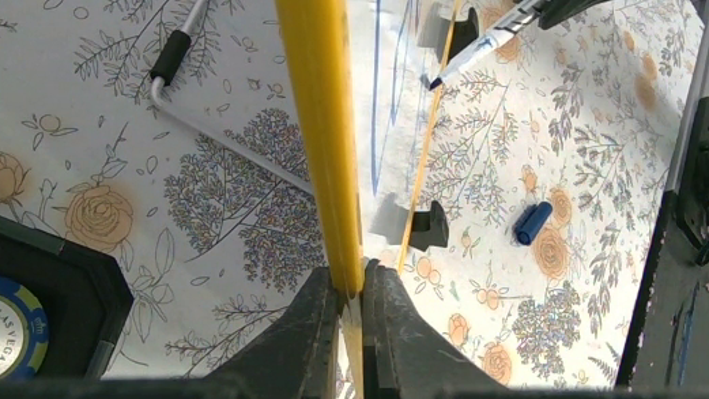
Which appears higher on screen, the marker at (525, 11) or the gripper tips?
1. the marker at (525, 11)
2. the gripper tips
1.
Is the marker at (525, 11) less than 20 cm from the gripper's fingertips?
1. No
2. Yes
2.
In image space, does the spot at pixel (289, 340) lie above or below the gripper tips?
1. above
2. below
2.
